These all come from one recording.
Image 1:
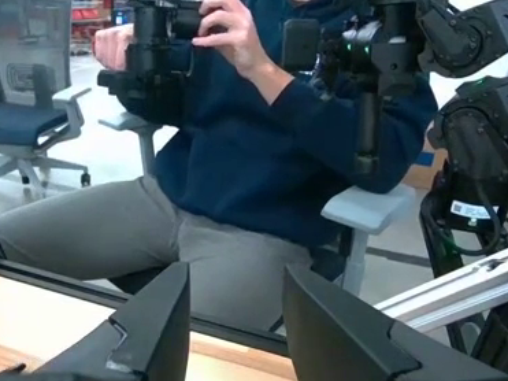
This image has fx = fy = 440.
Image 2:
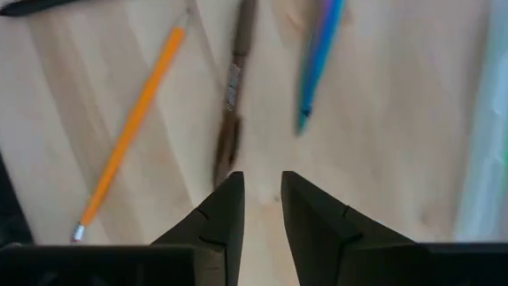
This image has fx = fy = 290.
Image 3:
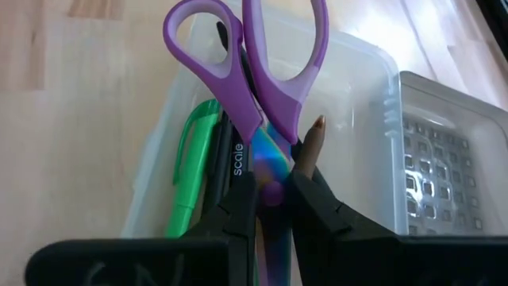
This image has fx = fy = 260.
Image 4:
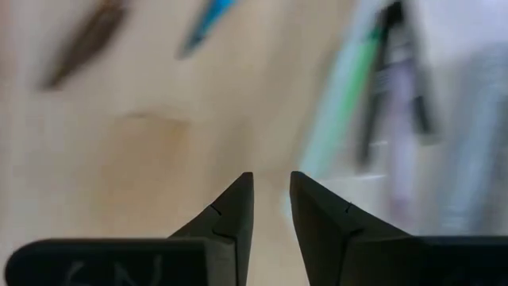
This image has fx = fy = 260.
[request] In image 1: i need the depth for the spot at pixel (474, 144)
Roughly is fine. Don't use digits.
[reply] Four hundred twenty millimetres.
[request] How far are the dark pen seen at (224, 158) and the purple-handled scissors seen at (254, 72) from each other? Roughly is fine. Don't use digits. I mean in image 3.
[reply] Fifty-one millimetres.
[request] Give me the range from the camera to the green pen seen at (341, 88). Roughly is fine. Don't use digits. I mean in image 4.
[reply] One hundred ninety-five millimetres.
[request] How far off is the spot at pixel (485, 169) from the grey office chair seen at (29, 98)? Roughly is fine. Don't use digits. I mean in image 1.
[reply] Two thousand one hundred ten millimetres.
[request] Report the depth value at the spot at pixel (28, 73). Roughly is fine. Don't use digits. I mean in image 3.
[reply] One hundred thirty-nine millimetres.
